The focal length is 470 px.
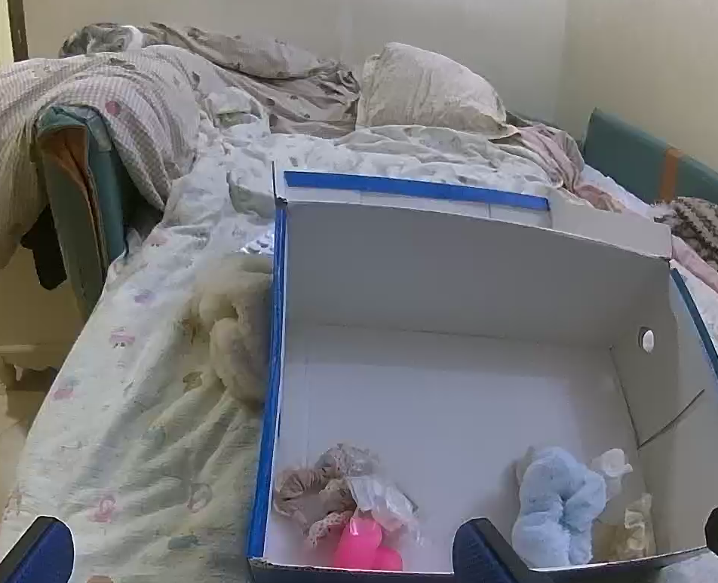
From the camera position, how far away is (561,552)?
22.3 cm

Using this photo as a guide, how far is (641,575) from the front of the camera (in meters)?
0.268

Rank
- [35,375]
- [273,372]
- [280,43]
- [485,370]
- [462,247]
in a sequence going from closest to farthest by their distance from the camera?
[273,372] < [462,247] < [485,370] < [35,375] < [280,43]

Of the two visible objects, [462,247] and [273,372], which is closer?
[273,372]

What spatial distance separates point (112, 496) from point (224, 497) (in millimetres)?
81

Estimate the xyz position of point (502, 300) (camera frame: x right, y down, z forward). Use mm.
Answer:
(120, 4, 376)

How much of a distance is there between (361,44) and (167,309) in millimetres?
1468

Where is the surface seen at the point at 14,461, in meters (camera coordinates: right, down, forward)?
(-0.731, 0.342, 0.743)

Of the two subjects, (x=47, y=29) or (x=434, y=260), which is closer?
(x=434, y=260)

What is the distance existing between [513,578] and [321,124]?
50.77 inches

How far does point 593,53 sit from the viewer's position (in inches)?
59.92

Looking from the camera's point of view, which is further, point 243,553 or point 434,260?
point 434,260

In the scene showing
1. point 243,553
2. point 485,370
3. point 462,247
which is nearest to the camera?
point 243,553

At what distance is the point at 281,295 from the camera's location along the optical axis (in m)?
0.251

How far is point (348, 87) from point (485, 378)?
51.45 inches

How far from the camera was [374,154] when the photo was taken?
3.248 feet

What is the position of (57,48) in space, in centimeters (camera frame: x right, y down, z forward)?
(-99.9, -96.0, 126.8)

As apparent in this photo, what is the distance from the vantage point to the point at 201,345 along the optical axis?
1.333ft

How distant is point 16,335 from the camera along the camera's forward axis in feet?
2.678

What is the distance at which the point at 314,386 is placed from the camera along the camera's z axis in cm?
34.8

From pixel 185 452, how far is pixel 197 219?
0.356m

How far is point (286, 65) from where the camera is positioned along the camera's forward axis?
142.2 cm

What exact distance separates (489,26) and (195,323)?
1750 mm
